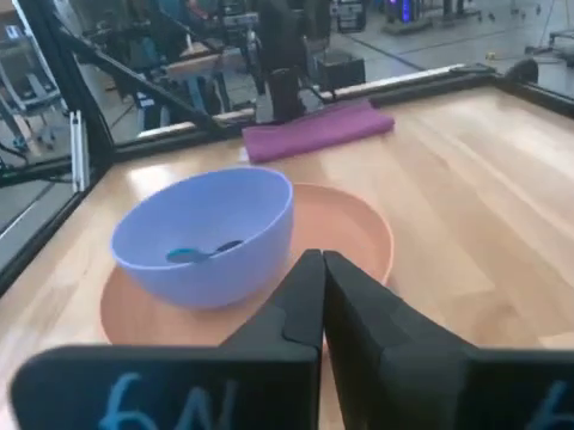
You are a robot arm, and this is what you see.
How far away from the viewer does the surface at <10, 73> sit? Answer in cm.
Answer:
It's about 298.6 centimeters away.
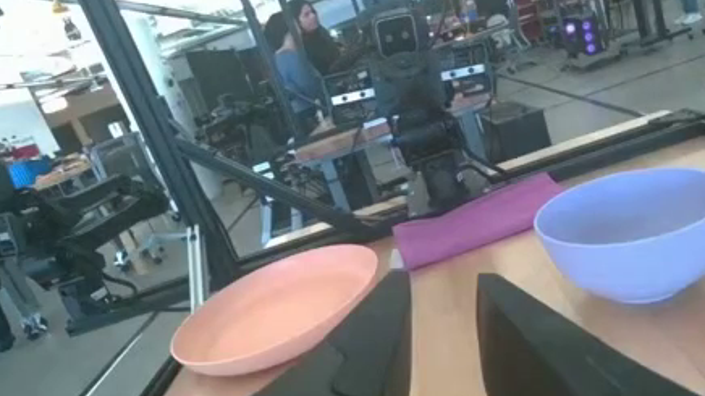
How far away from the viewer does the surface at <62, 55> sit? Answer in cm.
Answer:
It's about 405.0 centimeters away.
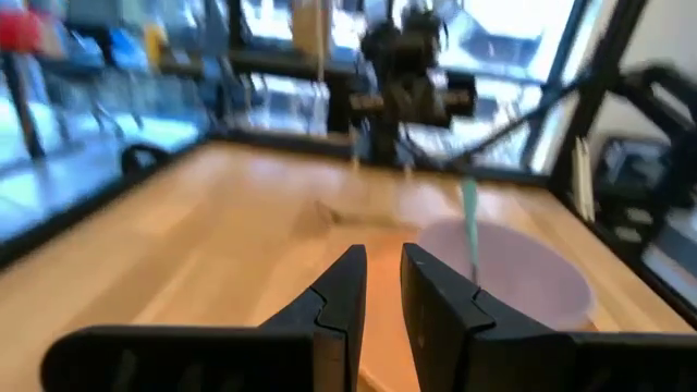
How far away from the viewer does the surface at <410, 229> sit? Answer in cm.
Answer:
It's about 50.5 centimeters away.
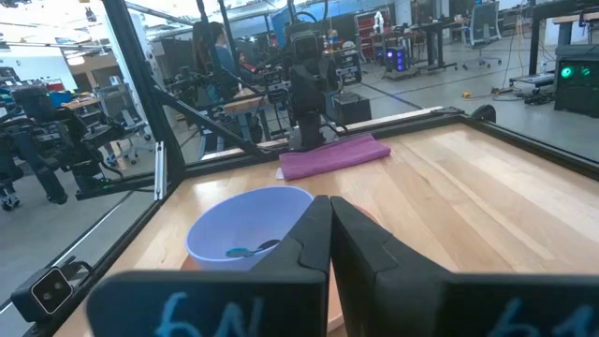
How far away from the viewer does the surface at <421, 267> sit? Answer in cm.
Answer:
It's about 6.2 centimeters away.
